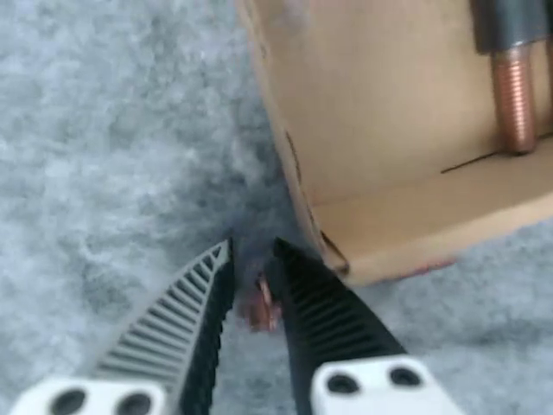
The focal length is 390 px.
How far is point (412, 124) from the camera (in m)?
0.128
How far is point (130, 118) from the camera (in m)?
0.120
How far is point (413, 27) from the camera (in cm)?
12.4
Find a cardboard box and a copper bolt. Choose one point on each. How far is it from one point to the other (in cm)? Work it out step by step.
Cardboard box: pixel (377, 92), depth ~ 12.5 cm
Copper bolt: pixel (511, 68), depth ~ 12.1 cm
Difference in the image plane ~ 4.1 cm
Depth difference = 12.5 - 12.1 = 0.4 cm
Straight-line distance = sqrt(difference in the image plane**2 + depth difference**2) = sqrt(4.1**2 + 0.4**2) = 4.1 cm
